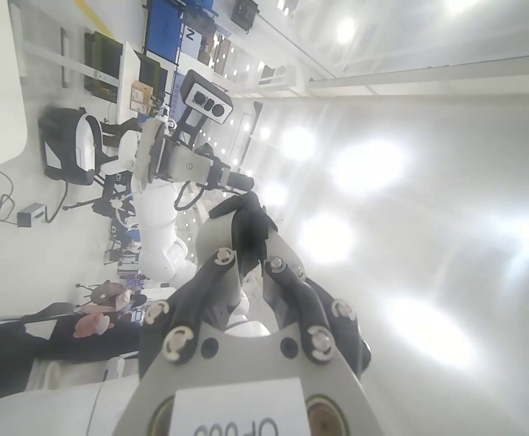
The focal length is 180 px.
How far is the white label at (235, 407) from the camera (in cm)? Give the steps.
Physical size ≈ 3.4 cm
Edges: (173, 407), (305, 407)
Size in the image = 305 - 173 = 132 px
Depth = focal length · physical size / size in the image = 180 · 3.4 / 132 = 4.6 cm
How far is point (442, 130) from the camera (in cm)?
383.9
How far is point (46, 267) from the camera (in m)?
2.07
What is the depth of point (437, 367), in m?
3.37
